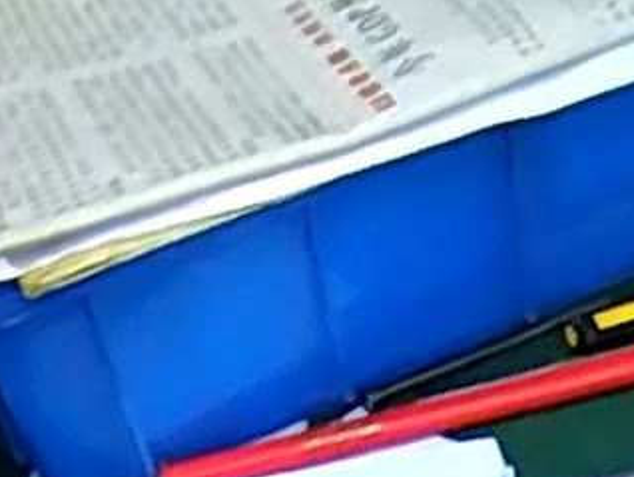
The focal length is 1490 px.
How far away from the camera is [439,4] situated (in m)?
0.357

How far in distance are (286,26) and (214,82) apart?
2.6 cm

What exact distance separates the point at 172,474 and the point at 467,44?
0.130 meters

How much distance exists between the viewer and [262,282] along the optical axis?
353 mm

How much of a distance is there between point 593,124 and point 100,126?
0.119 metres

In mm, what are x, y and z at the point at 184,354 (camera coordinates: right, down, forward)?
(-32, 28, 367)

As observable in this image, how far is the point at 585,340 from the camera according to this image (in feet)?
1.289

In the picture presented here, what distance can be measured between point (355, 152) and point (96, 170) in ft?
0.180

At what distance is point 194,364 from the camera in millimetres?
374

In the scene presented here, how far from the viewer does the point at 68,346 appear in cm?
34.4

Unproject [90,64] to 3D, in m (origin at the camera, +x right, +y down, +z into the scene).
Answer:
(-0.053, -0.040, 0.358)

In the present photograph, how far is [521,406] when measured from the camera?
38.1 cm

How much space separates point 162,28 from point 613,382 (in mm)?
145

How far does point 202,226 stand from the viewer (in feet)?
1.060

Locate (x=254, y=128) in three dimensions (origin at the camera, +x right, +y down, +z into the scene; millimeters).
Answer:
(-13, -24, 327)

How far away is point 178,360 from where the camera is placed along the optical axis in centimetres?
36.8

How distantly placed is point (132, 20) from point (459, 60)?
0.090 metres

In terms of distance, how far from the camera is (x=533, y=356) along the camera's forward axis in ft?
1.307
